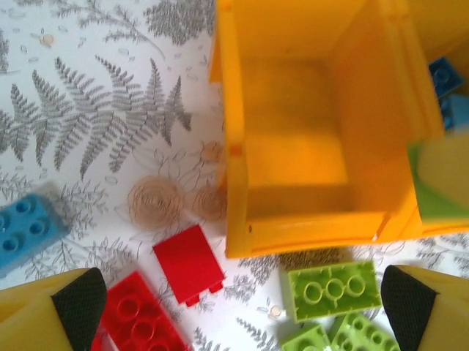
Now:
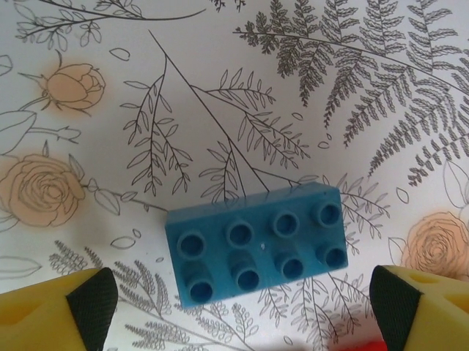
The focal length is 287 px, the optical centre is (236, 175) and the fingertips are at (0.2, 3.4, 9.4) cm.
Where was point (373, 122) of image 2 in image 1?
[71, 150]
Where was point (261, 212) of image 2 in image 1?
out of view
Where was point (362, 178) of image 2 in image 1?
[78, 182]
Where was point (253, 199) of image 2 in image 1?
out of view
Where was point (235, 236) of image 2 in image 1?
out of view
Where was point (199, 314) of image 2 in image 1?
out of view
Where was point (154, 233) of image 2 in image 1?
out of view
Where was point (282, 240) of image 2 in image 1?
out of view
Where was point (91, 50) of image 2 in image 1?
out of view
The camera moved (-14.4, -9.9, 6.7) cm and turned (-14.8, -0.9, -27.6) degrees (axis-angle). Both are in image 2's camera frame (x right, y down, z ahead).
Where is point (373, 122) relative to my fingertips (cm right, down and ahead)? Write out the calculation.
Match in image 1: (71, 150)
Lens distortion: small
With the camera's turn undone = (71, 150) rotated by (14.8, 0.9, 27.6) degrees = (113, -6)
Disparity in x = 113 − 373 = -260 px
Pixels from centre = 113 − 236 = -123 px
Depth = (focal length × move right − pixels from centre × move ahead) ÷ disparity = (287 × (-14.4) − (-123) × 6.7) ÷ (-260) = (-4132.8 − (-824.1)) ÷ (-260) = -3308.7 ÷ (-260) = 12.7 cm
Right of the camera = (x − centre x) × depth ÷ focal length = (373 − 236) × 12.7 ÷ 287 = 6.1 cm
Down from the camera = (y − centre y) × depth ÷ focal length = (122 − 175) × 12.7 ÷ 287 = -2.3 cm
Offset = (right, down, depth) − fingertips = (6.1, -2.3, 12.7) − (0.2, 3.4, 9.4) = (5.9, -5.7, 3.3) cm
Would the fingertips close on that exact spot? no
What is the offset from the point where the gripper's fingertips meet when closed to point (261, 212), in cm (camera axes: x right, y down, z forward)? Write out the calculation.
Match in image 1: out of view, so can't triangulate
Estimated depth ≈ 9.8 cm
Right of the camera = (x − centre x) × depth ÷ focal length = (261 − 236) × 9.8 ÷ 287 = 0.9 cm
Down from the camera = (y − centre y) × depth ÷ focal length = (212 − 175) × 9.8 ÷ 287 = 1.3 cm
Offset = (right, down, depth) − fingertips = (0.9, 1.3, 9.8) − (0.2, 3.4, 9.4) = (0.7, -2.1, 0.4) cm
Would the fingertips close on that exact spot? maybe
